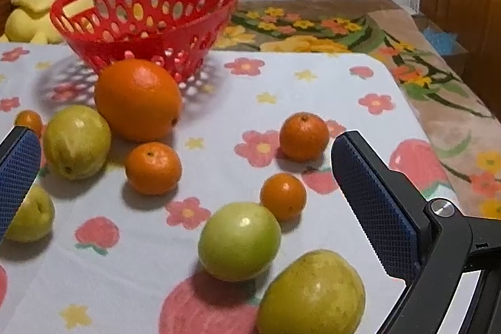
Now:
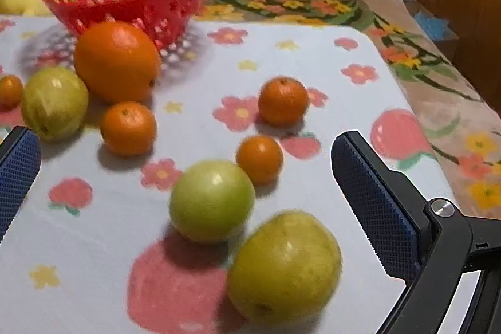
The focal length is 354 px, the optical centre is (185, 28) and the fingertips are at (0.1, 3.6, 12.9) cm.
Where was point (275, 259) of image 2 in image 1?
[305, 299]
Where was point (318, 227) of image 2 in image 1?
[344, 266]
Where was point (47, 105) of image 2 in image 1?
[71, 146]
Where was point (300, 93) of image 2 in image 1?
[320, 129]
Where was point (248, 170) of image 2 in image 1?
[273, 209]
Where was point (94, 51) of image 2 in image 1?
[115, 89]
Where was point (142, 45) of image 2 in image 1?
[163, 84]
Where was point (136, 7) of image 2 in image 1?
[155, 42]
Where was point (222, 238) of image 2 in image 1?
[250, 277]
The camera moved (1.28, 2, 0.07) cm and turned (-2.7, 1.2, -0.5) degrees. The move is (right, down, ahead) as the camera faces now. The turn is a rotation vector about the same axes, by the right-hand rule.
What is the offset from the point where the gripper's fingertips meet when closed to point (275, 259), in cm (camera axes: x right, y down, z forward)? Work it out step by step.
In image 1: (305, 299)
Lens distortion: too large to triangulate
Depth by eye ~ 13.4 cm
Right of the camera ~ 4.1 cm
Down from the camera ~ 10.6 cm
Offset = (right, down, depth) - fingertips = (4.1, 10.6, 13.4) - (0.1, 3.6, 12.9) = (4.0, 7.0, 0.5) cm
Between the fingers? no
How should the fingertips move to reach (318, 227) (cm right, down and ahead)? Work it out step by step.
In image 1: (344, 266)
Lens distortion: too large to triangulate
Depth by eye ~ 15.2 cm
Right of the camera ~ 6.9 cm
Down from the camera ~ 10.2 cm
Offset = (right, down, depth) - fingertips = (6.9, 10.2, 15.2) - (0.1, 3.6, 12.9) = (6.8, 6.6, 2.3) cm
Between the fingers? no
